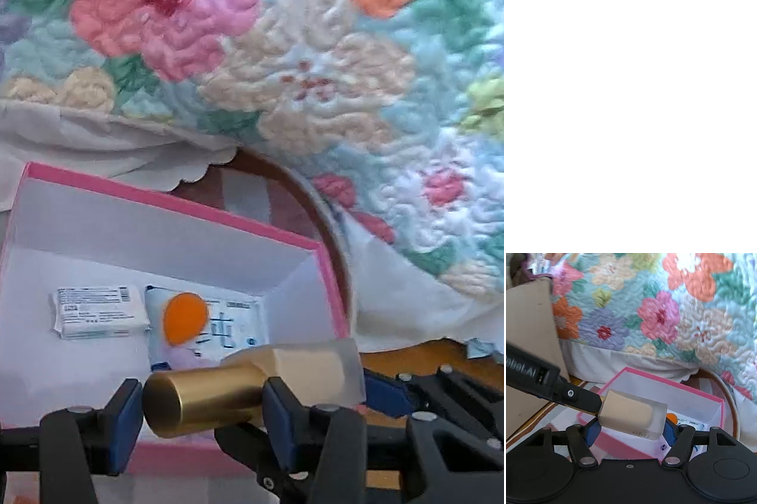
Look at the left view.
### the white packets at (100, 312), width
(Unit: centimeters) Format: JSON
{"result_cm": 4.3}

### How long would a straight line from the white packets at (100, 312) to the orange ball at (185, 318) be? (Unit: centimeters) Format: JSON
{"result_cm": 7.1}

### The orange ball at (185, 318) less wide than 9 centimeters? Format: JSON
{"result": true}

